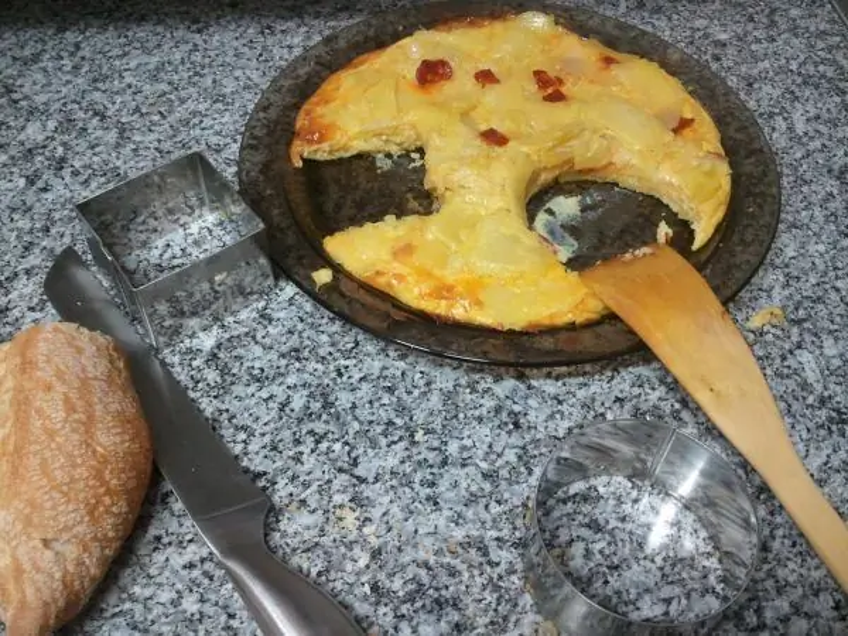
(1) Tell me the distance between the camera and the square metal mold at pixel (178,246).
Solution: 24.3 inches
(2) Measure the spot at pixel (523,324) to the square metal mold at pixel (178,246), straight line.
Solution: 6.7 inches
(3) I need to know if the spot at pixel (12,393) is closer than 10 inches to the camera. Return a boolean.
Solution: false
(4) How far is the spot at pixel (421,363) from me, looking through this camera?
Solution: 23.2 inches
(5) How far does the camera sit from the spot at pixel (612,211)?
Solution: 25.3 inches
